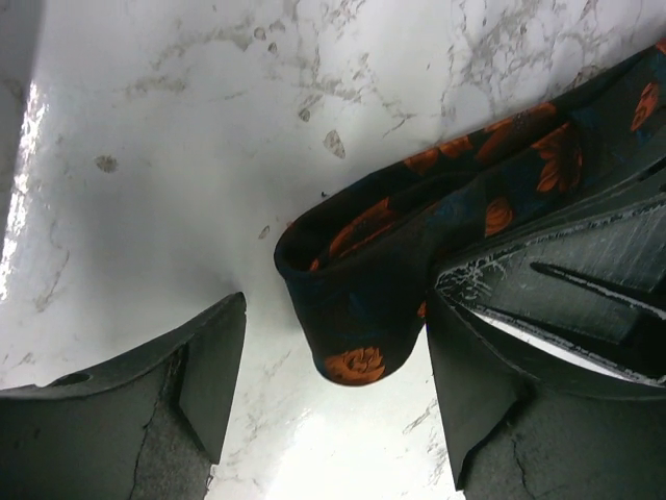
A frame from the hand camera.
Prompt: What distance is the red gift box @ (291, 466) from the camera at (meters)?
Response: no red gift box visible

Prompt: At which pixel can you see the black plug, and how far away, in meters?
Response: no black plug in this image

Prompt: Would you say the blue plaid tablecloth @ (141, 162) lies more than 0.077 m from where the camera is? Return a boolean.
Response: not in this picture

